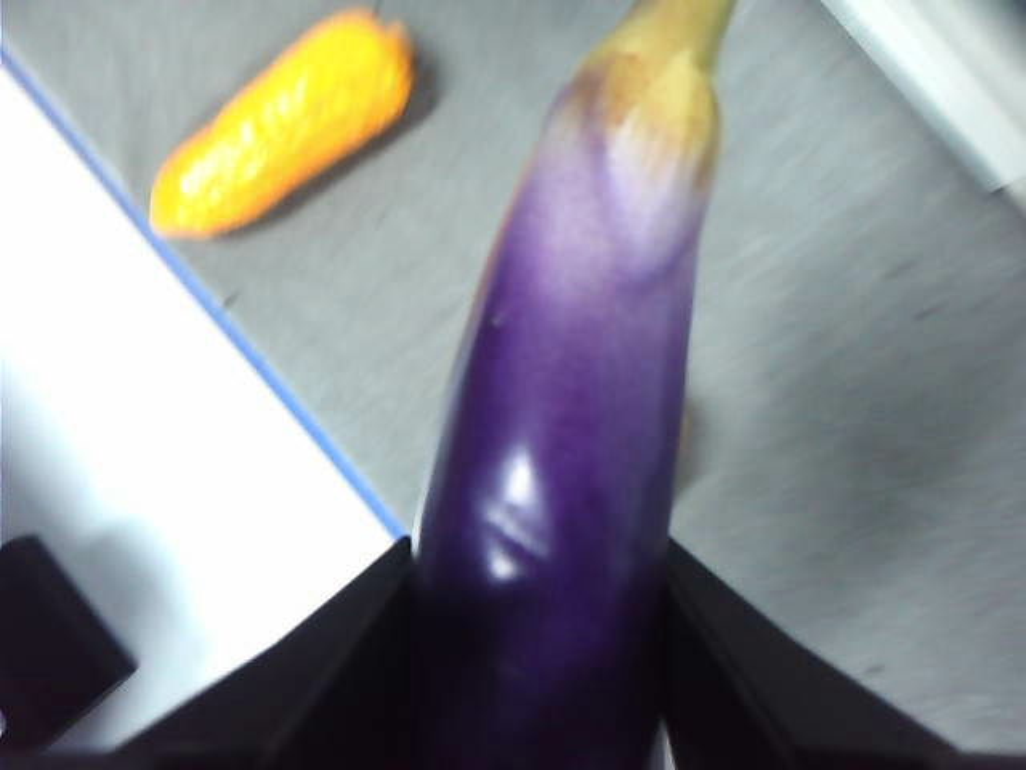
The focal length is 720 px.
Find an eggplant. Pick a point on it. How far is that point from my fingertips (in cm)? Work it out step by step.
Where the fingertips would meet: at (531, 556), depth ≈ 12.3 cm
Eggplant: at (542, 522), depth ≈ 8.7 cm
Ahead = object depth - fingertip depth = 8.7 - 12.3 = -3.6 cm
Right of the fingertips ≈ 0.1 cm
Down from the fingertips ≈ -1.3 cm
Total distance = √(ahead² + right² + down²) = √((-3.6)² + 0.1² + (-1.3)²) = 3.8 cm
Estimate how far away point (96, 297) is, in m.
0.35
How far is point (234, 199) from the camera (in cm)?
32.6
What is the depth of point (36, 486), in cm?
35.0
